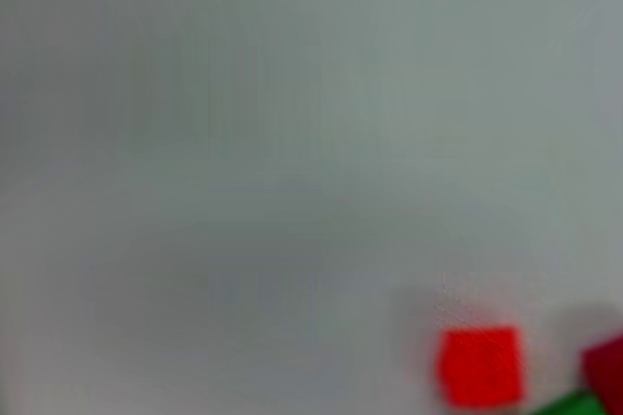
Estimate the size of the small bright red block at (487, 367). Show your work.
True span: about 1.8 cm
Edge pixels: (436, 367), (523, 367)
Span in the image = 523 - 436 = 87 px
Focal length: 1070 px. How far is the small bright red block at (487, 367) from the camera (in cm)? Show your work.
Depth = focal length * true span / span in the image = 1070 * 1.8 / 87 = 22.1 cm
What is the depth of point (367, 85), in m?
0.240
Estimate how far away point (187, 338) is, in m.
0.240
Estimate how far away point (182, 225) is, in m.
0.242
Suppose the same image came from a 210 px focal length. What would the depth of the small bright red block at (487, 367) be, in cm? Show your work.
Depth = focal length * true span / span in the image = 210 * 1.8 / 87 = 4.3 cm
